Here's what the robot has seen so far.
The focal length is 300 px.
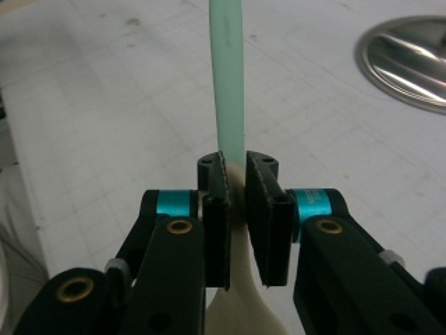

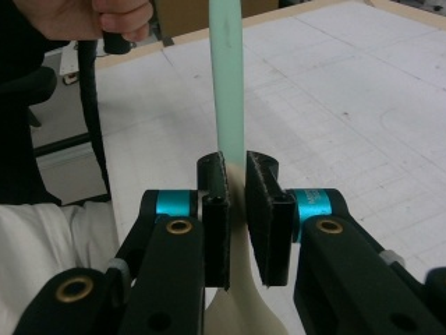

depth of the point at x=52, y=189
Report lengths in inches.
46.1

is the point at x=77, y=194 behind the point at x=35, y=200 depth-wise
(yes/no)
Yes

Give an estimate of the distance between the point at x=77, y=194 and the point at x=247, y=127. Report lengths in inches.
39.5

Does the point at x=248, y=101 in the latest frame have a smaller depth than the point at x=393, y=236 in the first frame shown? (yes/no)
No

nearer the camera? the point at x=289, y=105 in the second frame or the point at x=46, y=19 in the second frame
point at x=46, y=19 in the second frame

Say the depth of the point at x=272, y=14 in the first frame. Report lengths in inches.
14.0

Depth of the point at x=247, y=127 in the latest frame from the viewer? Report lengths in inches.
13.2

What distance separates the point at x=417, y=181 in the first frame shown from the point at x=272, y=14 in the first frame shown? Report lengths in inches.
9.8

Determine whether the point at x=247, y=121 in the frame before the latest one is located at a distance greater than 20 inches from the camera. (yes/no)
No

